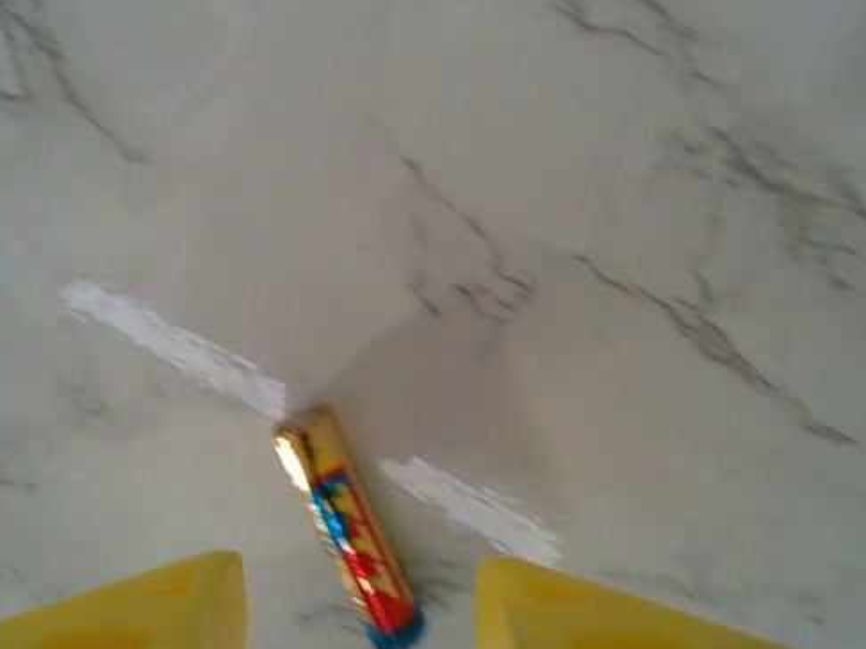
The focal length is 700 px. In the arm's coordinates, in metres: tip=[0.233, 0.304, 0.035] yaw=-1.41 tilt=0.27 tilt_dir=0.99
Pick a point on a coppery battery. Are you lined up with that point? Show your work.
Coppery battery: pixel (351, 530)
Where the gripper would land: (385, 517)
Offset right in the image ≈ -0.005 m
Offset up in the image ≈ -0.001 m
Image right, in the arm's axes = (cos(yaw), sin(yaw)) = (cos(-1.41), sin(-1.41)) = (0.160, -0.987)
Image up, in the arm's axes = (-sin(yaw), cos(yaw)) = (0.987, 0.160)
Move = offset right × image right + offset up × image up = -0.005 × (0.160, -0.987) + (-0.001) × (0.987, 0.160) = (-0.002, 0.005) m
New position = tip + move = (0.233, 0.304) + (-0.002, 0.005) = (0.231, 0.309) m
Length of the move = √((-0.002)² + 0.005²) = 0.005 m
Lined up (within 0.02 m)? 0.005 < 0.02, so yes
